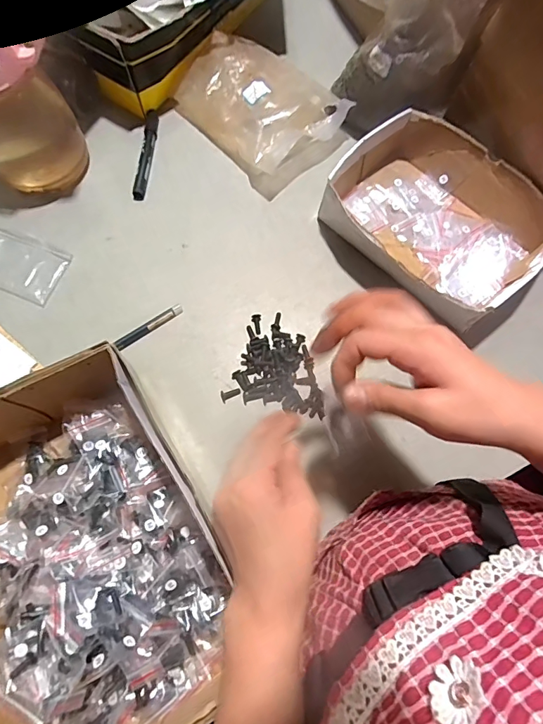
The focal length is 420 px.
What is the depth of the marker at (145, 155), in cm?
55.9
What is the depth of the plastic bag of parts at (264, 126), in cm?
56.9
